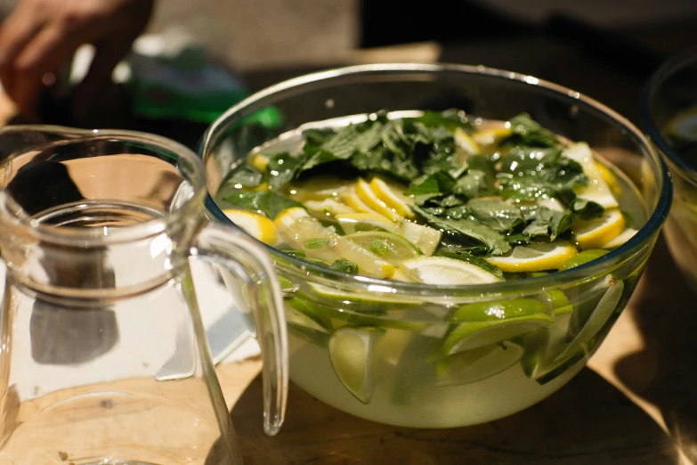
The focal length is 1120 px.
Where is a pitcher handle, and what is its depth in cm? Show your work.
Position in the image: (261, 308)
Opposite edges: (227, 228), (279, 429)
Size in the image = sqrt((279 - 227)^2 + (429 - 228)^2) = 208 px
Real size: about 10.0 cm
Distance from the camera = focal length * real size / size in the image = 1120 * 10.0 / 208 = 53.8 cm
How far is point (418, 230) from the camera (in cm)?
68.1
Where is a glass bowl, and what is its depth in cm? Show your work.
Position in the image: (411, 321)
Opposite edges: (205, 164), (611, 321)
Size in the image = sqrt((611 - 205)^2 + (321 - 164)^2) = 435 px
Real size: about 24.3 cm
Distance from the camera = focal length * real size / size in the image = 1120 * 24.3 / 435 = 62.6 cm
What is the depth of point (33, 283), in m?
0.54
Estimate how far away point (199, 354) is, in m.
0.59
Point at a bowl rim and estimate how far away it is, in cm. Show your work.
Position in the image: (441, 291)
Opposite edges: (198, 152), (665, 216)
Size in the image = sqrt((665 - 198)^2 + (216 - 152)^2) = 471 px
Real size: about 25.5 cm
Distance from the camera = focal length * real size / size in the image = 1120 * 25.5 / 471 = 60.6 cm
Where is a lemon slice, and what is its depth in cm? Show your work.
Position in the image: (327, 243)
Opposite edges: (276, 217), (392, 274)
Size in the image = sqrt((392 - 276)^2 + (274 - 217)^2) = 129 px
Real size: about 7.6 cm
Distance from the camera = focal length * real size / size in the image = 1120 * 7.6 / 129 = 66.0 cm
